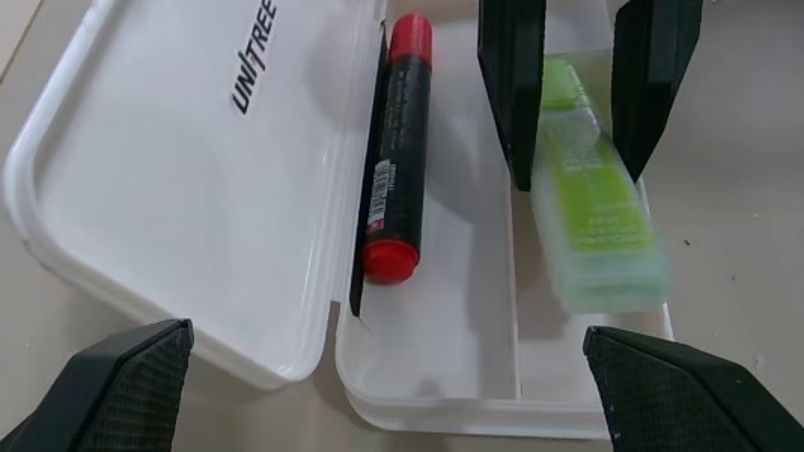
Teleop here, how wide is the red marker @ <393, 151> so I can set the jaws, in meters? Probably around 0.016m.
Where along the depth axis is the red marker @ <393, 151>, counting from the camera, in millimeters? 202mm.
